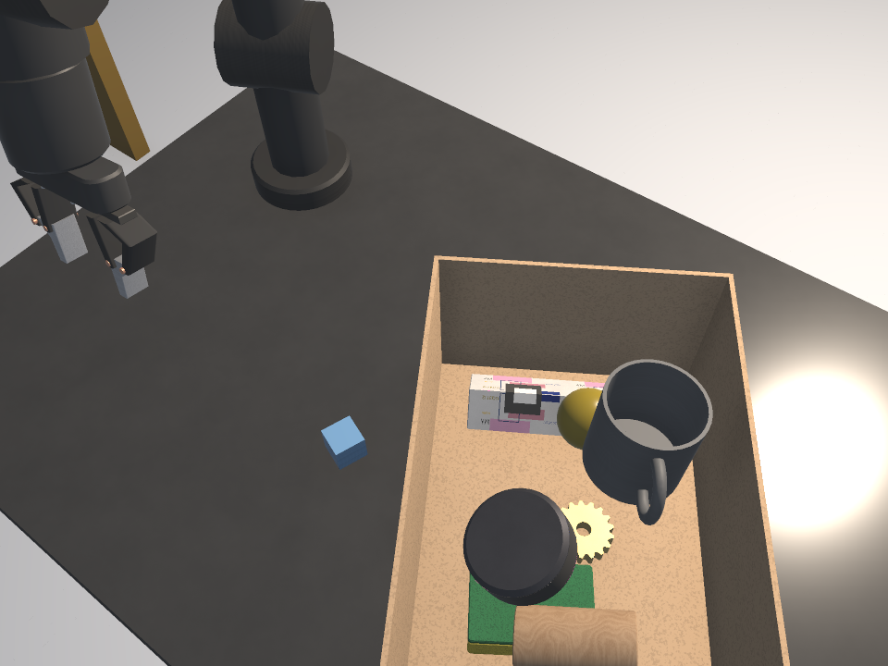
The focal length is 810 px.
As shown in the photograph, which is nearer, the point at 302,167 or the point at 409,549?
the point at 409,549

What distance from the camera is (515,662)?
600 mm

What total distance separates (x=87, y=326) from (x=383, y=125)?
452 mm

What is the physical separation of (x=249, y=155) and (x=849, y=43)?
6.137ft

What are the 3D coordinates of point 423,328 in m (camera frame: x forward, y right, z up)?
(0.887, -0.023, 0.005)

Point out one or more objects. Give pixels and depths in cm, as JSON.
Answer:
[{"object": "can", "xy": [520, 547], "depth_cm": 61.8}, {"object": "block", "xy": [344, 442], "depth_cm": 77.2}]

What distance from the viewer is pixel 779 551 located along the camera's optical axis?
0.736m

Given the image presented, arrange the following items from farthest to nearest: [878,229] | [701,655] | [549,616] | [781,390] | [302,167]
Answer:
[878,229] > [302,167] > [781,390] > [701,655] > [549,616]

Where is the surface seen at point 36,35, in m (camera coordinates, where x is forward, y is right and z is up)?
(0.449, -0.225, 0.164)

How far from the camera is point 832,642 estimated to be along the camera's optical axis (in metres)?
0.689

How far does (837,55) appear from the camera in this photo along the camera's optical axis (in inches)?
86.14

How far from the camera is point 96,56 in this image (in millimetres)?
1750

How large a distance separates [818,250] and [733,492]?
1321mm

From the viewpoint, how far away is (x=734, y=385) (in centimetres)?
66.4

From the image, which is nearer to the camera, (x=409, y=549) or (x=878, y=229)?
(x=409, y=549)

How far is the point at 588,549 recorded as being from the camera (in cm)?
72.1

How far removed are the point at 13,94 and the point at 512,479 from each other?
1.707 feet

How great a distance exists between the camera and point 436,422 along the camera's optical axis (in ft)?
2.675
